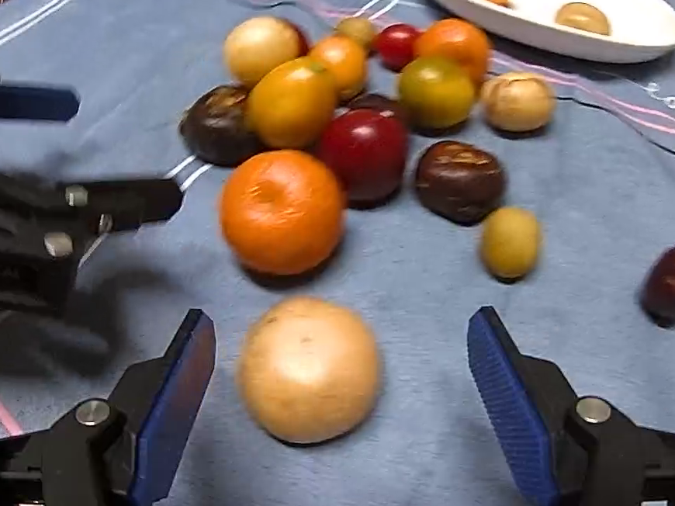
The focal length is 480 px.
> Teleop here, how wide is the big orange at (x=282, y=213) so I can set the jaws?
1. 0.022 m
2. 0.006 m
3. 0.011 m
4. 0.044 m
4.
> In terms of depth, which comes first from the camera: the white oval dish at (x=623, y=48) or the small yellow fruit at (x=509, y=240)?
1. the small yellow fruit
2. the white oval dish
1.
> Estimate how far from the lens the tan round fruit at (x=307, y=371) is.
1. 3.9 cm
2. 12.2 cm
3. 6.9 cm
2.
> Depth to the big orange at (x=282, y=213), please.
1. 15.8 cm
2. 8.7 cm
1.
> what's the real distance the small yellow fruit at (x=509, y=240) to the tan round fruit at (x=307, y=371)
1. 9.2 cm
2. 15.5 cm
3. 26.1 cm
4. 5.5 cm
1.
